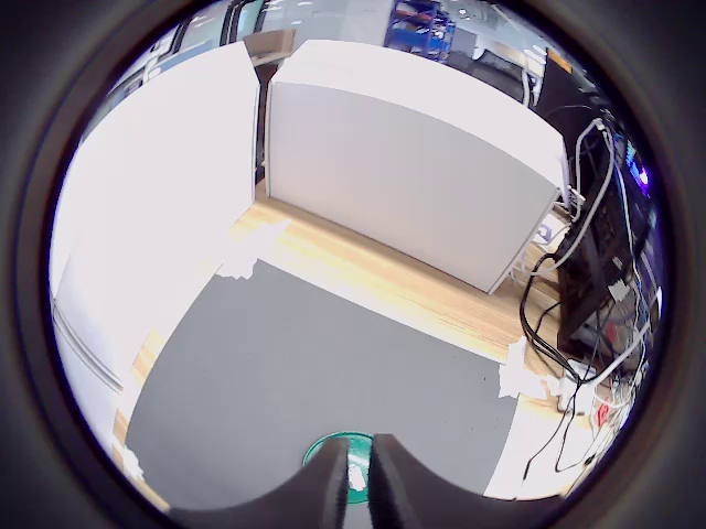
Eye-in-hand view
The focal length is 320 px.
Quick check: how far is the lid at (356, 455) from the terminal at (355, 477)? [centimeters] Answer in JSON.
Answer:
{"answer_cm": 2.6}
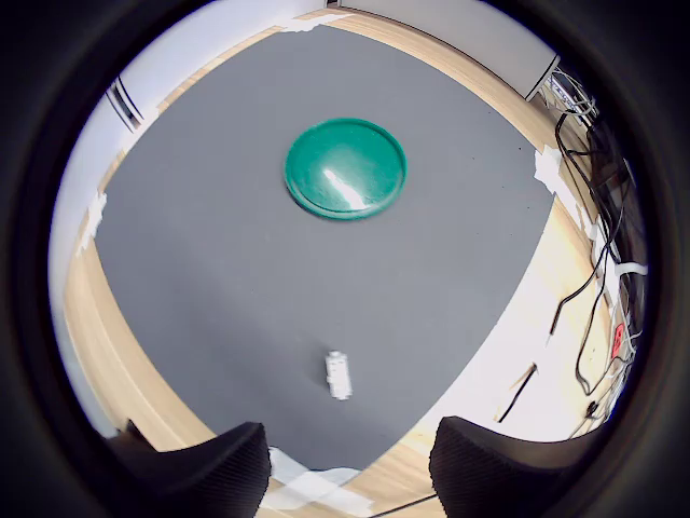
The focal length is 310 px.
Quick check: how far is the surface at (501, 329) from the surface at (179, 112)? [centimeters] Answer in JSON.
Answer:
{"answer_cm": 36.7}
